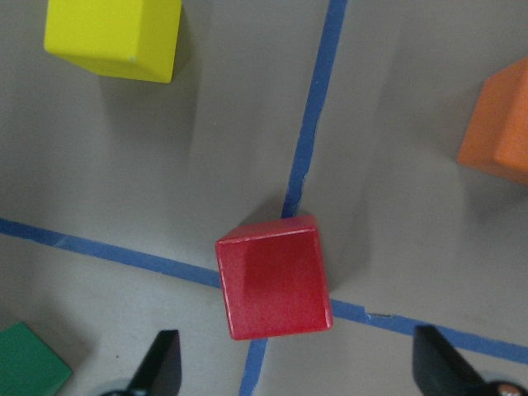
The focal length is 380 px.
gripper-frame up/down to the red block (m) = up 0.027
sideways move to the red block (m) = left 0.010
